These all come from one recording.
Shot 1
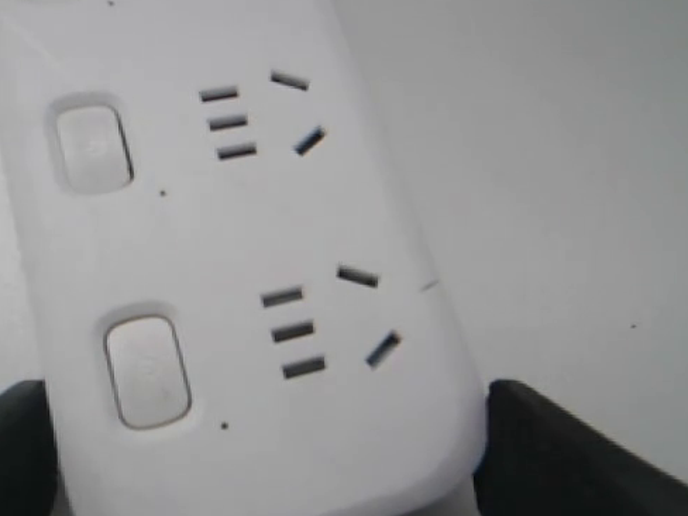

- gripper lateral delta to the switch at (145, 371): left by 2cm
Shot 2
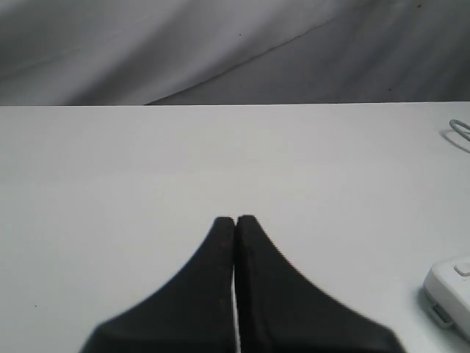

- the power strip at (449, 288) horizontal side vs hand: right
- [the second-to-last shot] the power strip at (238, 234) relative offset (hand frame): left by 1cm, up by 4cm and forward by 0cm
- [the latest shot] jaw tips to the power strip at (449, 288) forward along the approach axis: 14cm
